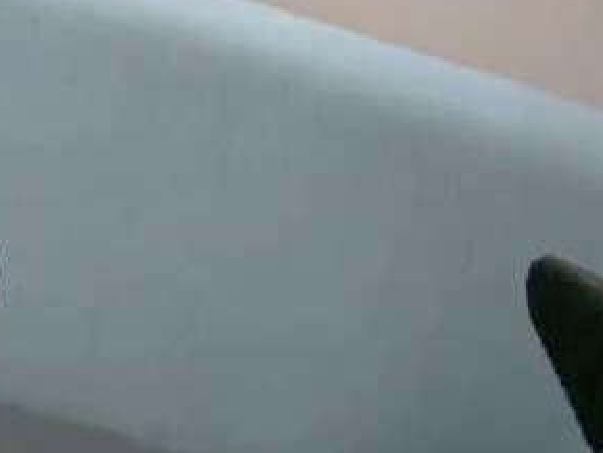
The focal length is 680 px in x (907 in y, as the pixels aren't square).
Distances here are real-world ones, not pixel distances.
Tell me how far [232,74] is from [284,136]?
7.8 cm

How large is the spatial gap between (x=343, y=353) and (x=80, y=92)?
15.31 inches

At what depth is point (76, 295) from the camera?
0.780m

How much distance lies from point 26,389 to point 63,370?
5.4 centimetres

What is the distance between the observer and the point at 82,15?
0.709 metres

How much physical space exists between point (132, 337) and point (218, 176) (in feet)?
0.605

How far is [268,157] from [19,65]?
11.20 inches

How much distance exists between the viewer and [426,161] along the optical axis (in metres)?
0.791

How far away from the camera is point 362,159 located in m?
0.782

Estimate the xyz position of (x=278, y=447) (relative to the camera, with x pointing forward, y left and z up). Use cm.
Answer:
(86.4, 3.0, -21.4)

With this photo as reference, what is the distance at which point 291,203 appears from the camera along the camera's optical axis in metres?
0.783

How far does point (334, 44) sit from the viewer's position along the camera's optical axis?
0.776m

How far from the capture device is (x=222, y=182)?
768mm

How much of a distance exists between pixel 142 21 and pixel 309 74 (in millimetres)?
186

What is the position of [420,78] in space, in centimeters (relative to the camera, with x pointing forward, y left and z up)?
(79.7, -13.1, 12.4)

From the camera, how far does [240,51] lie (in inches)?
29.11

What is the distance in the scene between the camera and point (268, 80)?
747 millimetres

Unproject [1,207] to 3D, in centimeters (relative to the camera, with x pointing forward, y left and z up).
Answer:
(74.4, 34.7, 1.7)
